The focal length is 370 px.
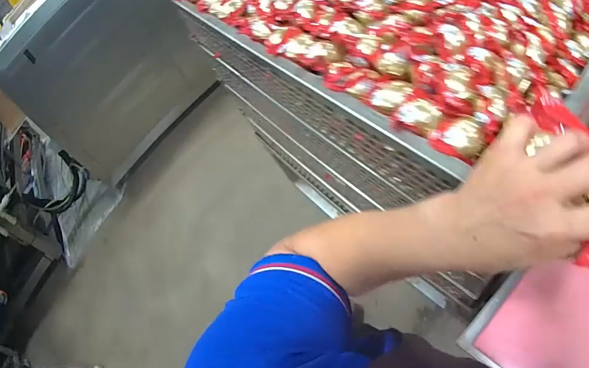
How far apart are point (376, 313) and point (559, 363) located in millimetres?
1019

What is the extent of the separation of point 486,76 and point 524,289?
1.499 feet

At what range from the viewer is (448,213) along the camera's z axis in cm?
23.7

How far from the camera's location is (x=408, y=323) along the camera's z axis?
1.407 meters

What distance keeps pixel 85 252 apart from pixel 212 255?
0.916 meters

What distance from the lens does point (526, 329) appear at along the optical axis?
577 mm

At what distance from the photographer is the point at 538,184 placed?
0.179 m

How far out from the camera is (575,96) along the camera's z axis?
314 mm

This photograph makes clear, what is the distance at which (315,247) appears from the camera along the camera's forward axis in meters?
0.349

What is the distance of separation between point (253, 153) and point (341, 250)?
188.3cm

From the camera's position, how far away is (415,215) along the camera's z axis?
261 mm

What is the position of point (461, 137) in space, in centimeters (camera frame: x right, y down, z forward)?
(17.2, -4.7, 35.3)

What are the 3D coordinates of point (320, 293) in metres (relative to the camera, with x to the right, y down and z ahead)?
(0.019, 0.094, 0.308)

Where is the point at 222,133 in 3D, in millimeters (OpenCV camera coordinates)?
(-455, -296, 2258)

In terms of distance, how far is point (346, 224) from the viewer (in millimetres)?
317

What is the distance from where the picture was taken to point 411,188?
1.502 feet
